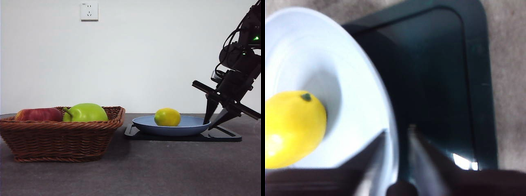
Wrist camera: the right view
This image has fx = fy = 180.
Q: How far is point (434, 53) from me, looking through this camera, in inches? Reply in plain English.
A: The depth is 4.8 in.
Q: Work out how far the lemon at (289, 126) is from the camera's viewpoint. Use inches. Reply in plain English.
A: Roughly 5.1 in.
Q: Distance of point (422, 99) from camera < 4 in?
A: No
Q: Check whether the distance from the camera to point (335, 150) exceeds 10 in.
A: No
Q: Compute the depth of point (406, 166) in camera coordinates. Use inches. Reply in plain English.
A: I'd estimate 5.7 in.
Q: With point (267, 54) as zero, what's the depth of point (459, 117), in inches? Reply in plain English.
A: Close to -2.1 in.
